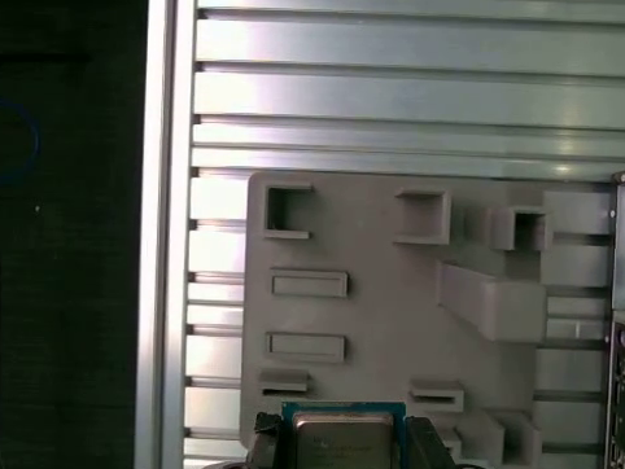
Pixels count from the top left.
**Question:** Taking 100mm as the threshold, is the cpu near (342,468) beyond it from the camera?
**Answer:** Yes

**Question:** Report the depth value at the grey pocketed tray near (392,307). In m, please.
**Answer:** Roughly 0.379m

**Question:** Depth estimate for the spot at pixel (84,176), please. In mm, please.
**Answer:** Roughly 1231mm

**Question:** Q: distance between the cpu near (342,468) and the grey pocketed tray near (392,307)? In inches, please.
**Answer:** Roughly 9.4in

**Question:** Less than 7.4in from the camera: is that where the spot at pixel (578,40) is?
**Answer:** No

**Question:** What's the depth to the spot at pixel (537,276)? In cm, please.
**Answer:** Roughly 37.9cm

